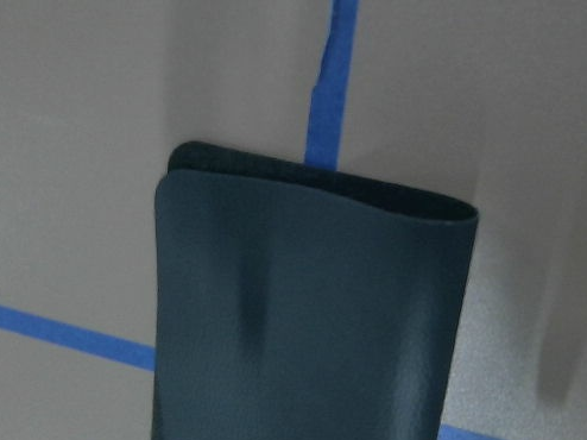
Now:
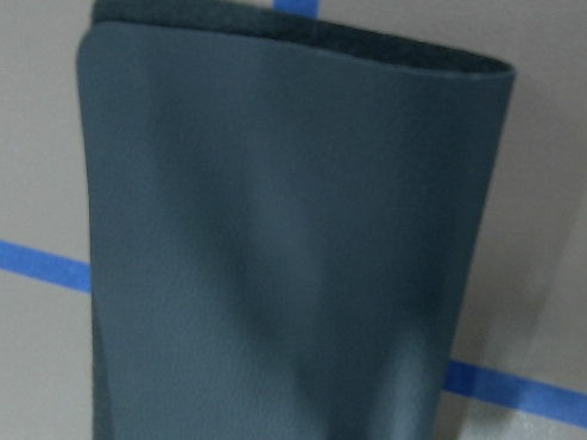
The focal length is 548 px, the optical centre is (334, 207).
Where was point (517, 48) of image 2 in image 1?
[483, 194]
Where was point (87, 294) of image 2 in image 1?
[151, 372]
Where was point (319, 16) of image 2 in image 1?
[337, 170]
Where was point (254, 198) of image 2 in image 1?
[290, 300]
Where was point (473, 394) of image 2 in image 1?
out of view
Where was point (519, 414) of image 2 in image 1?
out of view
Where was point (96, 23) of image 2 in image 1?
[171, 170]
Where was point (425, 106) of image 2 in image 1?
[417, 238]
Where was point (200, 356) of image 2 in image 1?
[244, 424]
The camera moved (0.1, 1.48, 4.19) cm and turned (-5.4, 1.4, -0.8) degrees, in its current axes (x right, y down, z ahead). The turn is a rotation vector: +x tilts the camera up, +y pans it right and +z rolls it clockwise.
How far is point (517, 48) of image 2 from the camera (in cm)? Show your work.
Same point in image 1: (483, 194)
Lens distortion: small
Corrected for the turn = (483, 194) rotated by (5.4, -1.4, 0.8) degrees = (470, 144)
Disparity in y = 144 - 48 = 96 px
Pixels from centre = 144 - 207 = -63 px
Depth = (focal length * move down - pixels from centre * move ahead) / disparity = (548 * 1.48 - (-63) * 4.19) / 96 = (811.04 - (-263.97)) / 96 = 1075.01 / 96 = 11.2 cm
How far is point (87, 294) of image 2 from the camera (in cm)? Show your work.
Same point in image 1: (151, 372)
Lens distortion: small
Corrected for the turn = (151, 372) rotated by (5.4, -1.4, 0.8) degrees = (139, 316)
Disparity in x = 139 - 87 = 52 px
Pixels from centre = 139 - 334 = -195 px
Depth = (focal length * move right - pixels from centre * move ahead) / disparity = (548 * 0.1 - (-195) * 4.19) / 52 = (54.8 - (-817.05)) / 52 = 871.85 / 52 = 16.8 cm
